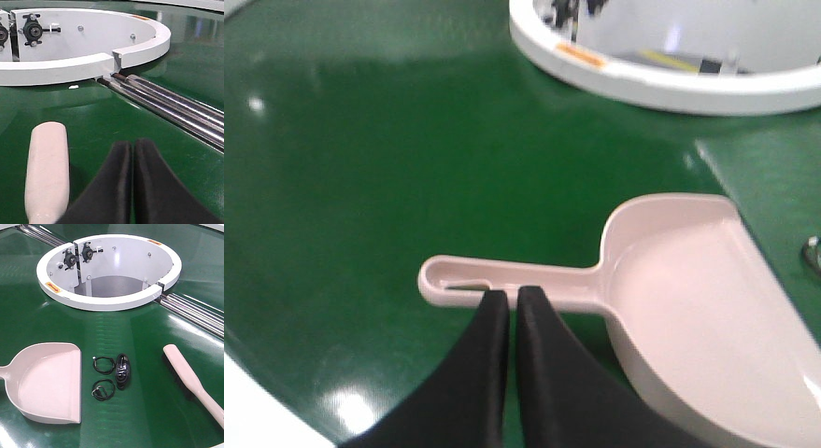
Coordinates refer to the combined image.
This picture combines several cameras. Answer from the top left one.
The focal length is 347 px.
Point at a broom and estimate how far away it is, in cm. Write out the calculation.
Position in the image: (47, 175)
Edge pixels: (25, 183), (69, 183)
Size in pixels = 69 - 25 = 44 px
Real size ≈ 3.9 cm
Distance from the camera = focal length · real size / size in pixels = 347 · 3.9 / 44 = 30.8 cm
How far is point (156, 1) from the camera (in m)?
1.62
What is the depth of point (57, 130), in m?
0.38
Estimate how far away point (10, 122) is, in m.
0.51
